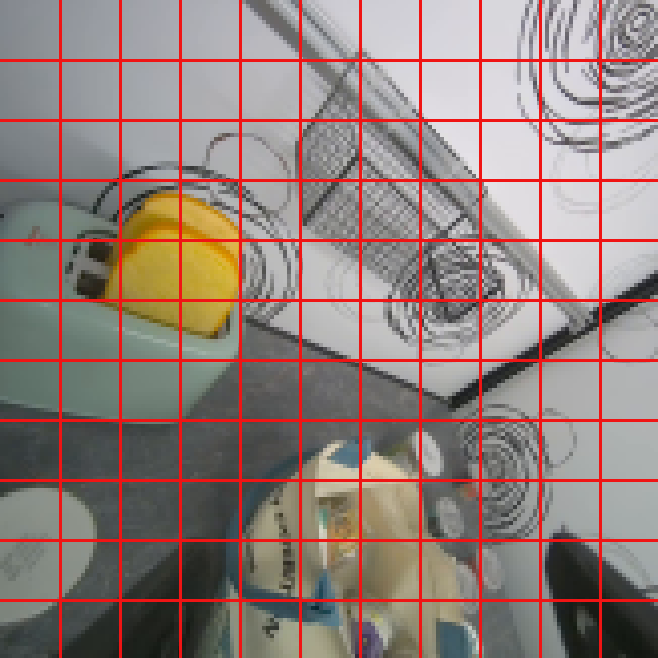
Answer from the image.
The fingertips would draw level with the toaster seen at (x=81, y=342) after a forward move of 227 mm.
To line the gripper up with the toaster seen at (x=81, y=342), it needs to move 261 mm to the left.
